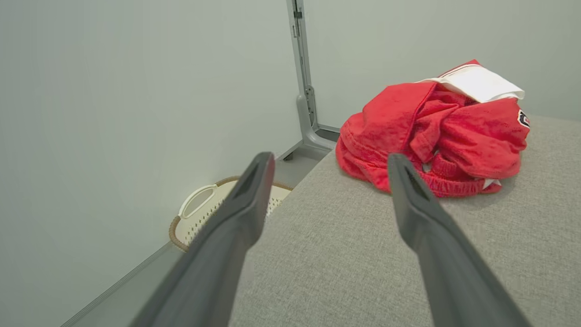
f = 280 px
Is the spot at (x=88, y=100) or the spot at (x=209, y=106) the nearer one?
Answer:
spot at (x=88, y=100)
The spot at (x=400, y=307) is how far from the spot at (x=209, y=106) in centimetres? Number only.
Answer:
59.0
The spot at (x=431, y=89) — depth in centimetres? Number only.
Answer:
29.5
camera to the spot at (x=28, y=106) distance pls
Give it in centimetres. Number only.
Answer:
43.9
